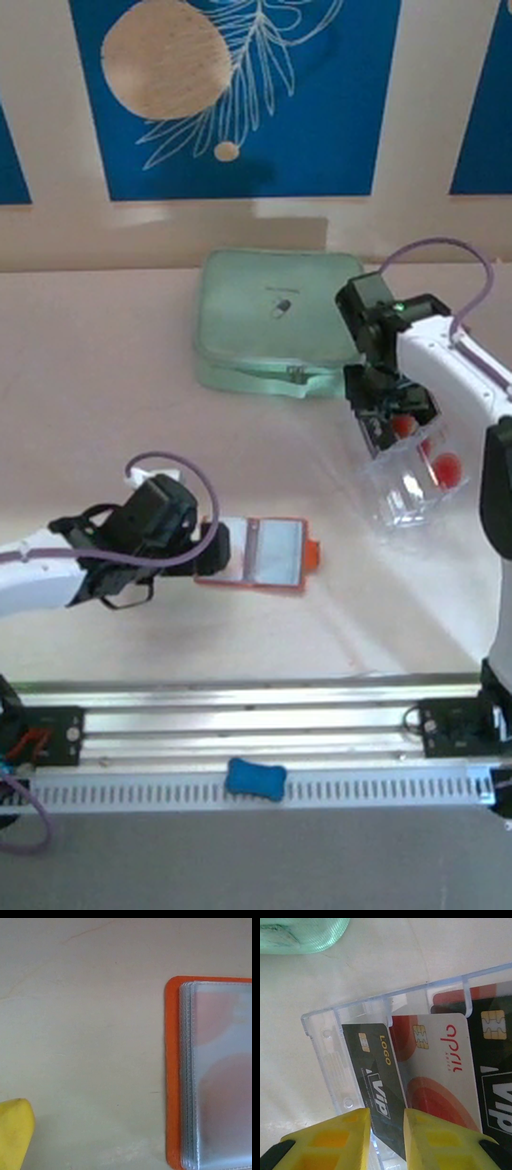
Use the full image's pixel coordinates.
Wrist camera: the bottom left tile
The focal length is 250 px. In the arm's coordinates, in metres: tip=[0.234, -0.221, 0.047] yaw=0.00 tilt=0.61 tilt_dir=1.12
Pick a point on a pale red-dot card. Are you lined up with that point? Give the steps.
Pale red-dot card: pixel (236, 1088)
Spot straight below the gripper: (137, 1094)
Error right in the picture ≈ 0.049 m
Error up in the picture ≈ 0.001 m
Picture right, in the arm's axes = (cos(yaw), sin(yaw)) = (cos(0.00), sin(0.00)) = (1.000, 0.000)
Picture up, in the arm's axes = (-sin(yaw), cos(yaw)) = (0.000, 1.000)
Move = error right × picture right + error up × picture up = 0.049 × (1.000, 0.000) + 0.001 × (0.000, 1.000) = (0.049, 0.001) m
Goal = tip + move = (0.234, -0.221) + (0.049, 0.001) = (0.283, -0.220) m
Distance to move = √(0.049² + 0.001²) = 0.049 m
Lined up (within 0.02 m)? 0.049 ≥ 0.02, so no
